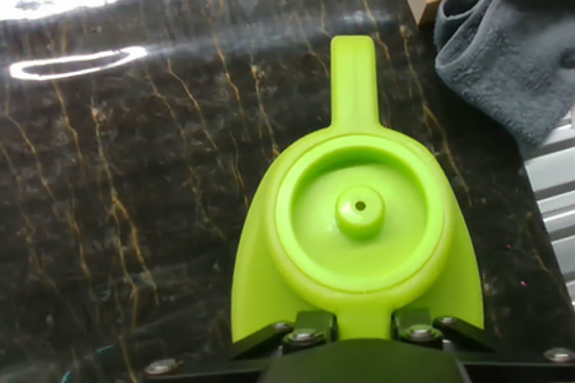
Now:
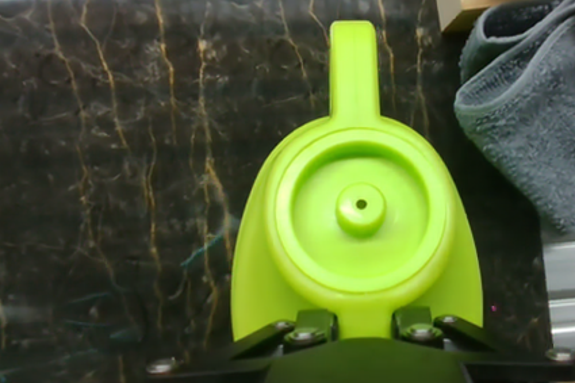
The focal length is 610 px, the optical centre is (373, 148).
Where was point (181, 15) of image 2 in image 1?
[236, 51]
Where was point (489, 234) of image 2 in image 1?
[482, 160]
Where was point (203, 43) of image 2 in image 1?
[254, 67]
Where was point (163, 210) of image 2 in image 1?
[249, 187]
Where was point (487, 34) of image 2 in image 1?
[447, 14]
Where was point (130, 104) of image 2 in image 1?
[213, 119]
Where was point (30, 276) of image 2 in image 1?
[167, 251]
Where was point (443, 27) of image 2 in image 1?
[417, 21]
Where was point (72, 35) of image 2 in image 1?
[164, 80]
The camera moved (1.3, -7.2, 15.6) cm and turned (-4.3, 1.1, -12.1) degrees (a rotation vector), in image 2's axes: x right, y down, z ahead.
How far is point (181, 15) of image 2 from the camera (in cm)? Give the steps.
Same point in image 1: (236, 51)
Lens distortion: small
Without the rotation = (236, 51) rotated by (4.3, -1.1, 12.1) degrees = (250, -25)
Shift in x = 250 - 181 = 69 px
Pixels from centre = 250 - 373 = -123 px
Depth = (focal length * move right - pixels from centre * move ahead) / shift = (610 * 1.3 - (-123) * 15.6) / 69 = (793 - (-1918.8)) / 69 = 2711.8 / 69 = 39.3 cm
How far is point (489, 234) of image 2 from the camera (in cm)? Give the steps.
Same point in image 1: (482, 160)
Lens distortion: small
Without the rotation = (482, 160) rotated by (4.3, -1.1, 12.1) degrees = (470, 136)
Shift in y = 136 - 234 = -98 px
Pixels from centre = 136 - 148 = -12 px
Depth = (focal length * move down - pixels from centre * move ahead) / shift = (610 * (-7.2) - (-12) * 15.6) / (-98) = (-4392 - (-187.2)) / (-98) = -4204.8 / (-98) = 42.9 cm
